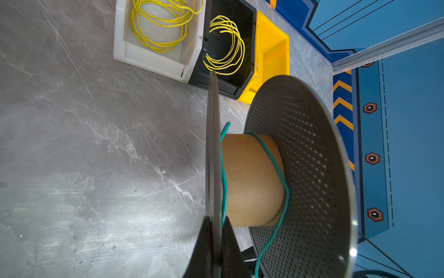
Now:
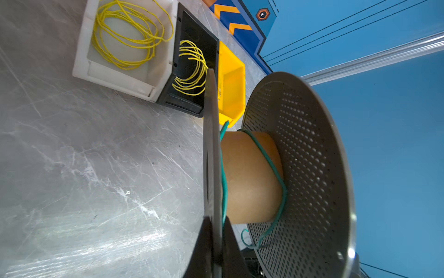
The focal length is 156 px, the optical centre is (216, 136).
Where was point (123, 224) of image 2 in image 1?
[160, 200]
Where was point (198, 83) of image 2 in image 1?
[233, 61]
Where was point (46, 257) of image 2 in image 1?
[98, 218]
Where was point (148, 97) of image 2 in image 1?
[181, 77]
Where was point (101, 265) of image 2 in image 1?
[141, 235]
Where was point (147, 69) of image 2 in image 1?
[181, 50]
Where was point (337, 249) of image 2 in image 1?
on the gripper
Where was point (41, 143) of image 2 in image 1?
[93, 120]
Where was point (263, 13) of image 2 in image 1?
out of view
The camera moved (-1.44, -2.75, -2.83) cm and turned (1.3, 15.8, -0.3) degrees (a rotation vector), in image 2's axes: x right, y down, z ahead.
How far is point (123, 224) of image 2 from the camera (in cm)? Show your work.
Same point in image 1: (160, 200)
Lens distortion: small, but non-square pixels can throw off triangulation
Estimated depth ≈ 27.0 cm
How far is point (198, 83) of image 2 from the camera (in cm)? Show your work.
Same point in image 1: (233, 61)
Lens distortion: small, but non-square pixels can throw off triangulation
Estimated depth ≈ 37.7 cm
